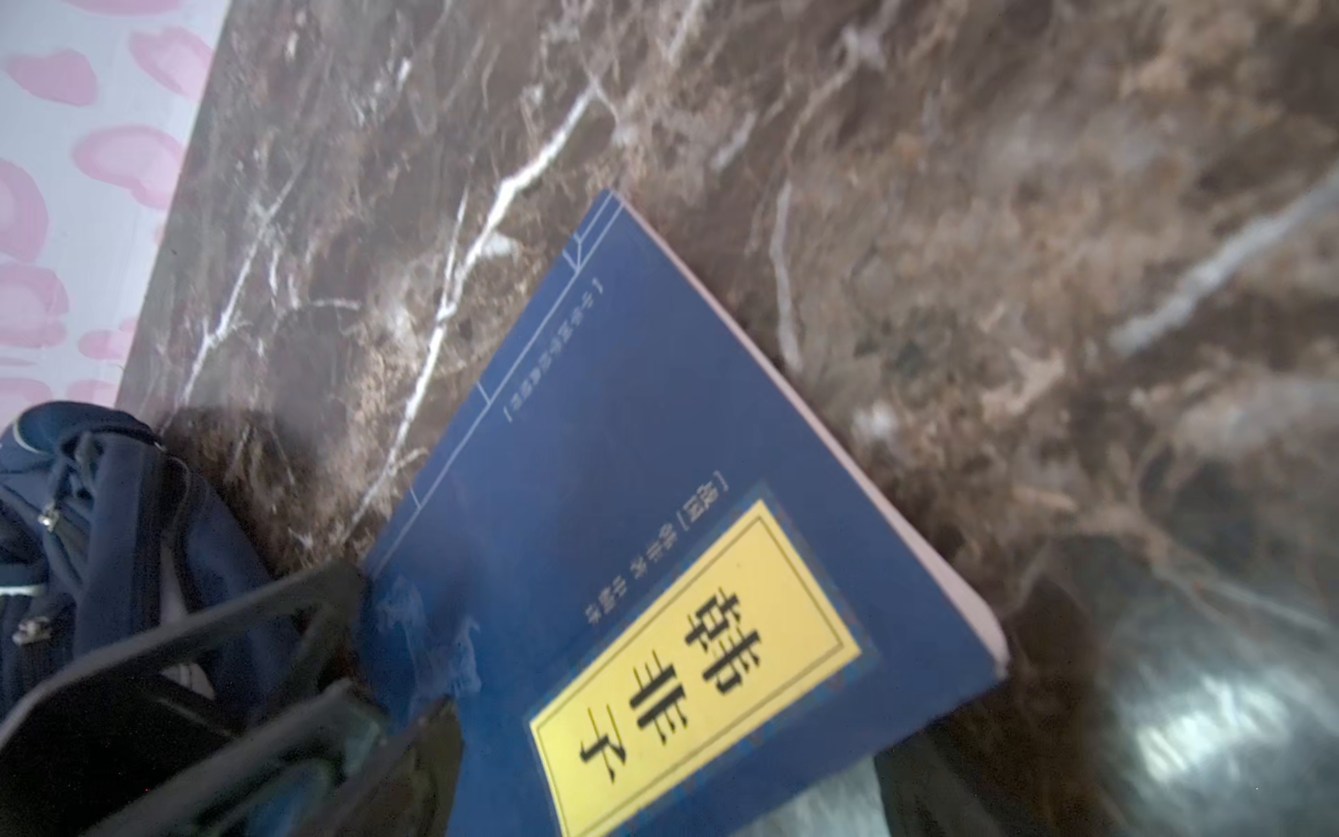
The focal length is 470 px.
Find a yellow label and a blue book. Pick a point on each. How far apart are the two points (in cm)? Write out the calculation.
Yellow label: pixel (741, 637), depth ≈ 9.4 cm
Blue book: pixel (685, 623), depth ≈ 10.2 cm
Difference in the image plane ≈ 1.1 cm
Depth difference = 10.2 - 9.4 = 0.8 cm
Total distance = sqrt(difference in the image plane^2 + depth difference^2) = sqrt(1.1^2 + 0.8^2) = 1.4 cm
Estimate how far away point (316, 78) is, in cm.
22.7
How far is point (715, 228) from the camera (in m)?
0.120
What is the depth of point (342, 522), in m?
0.208
